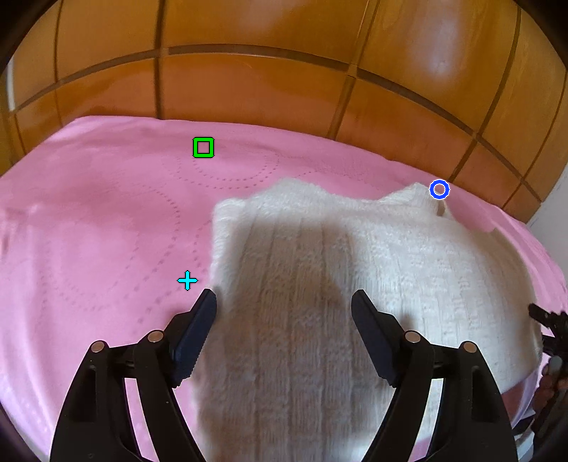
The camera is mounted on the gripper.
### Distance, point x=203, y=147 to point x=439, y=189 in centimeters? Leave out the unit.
49.7

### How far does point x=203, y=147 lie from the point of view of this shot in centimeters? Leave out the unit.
29.7

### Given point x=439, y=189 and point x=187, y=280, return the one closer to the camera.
point x=187, y=280

